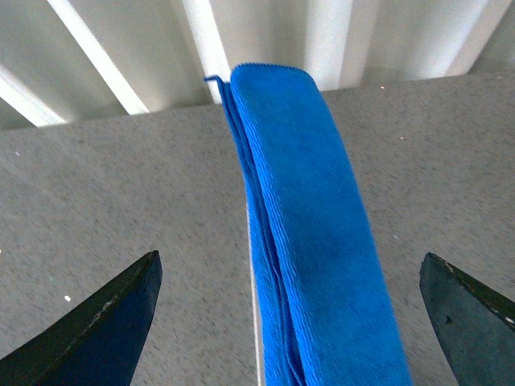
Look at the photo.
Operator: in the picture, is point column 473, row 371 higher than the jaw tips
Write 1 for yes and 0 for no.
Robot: 0
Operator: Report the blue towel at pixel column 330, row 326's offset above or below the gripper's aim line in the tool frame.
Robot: down by 9.0 cm
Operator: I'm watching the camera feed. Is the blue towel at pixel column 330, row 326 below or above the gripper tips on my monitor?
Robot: below
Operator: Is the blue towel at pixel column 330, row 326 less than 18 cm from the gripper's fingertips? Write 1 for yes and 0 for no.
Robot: 1
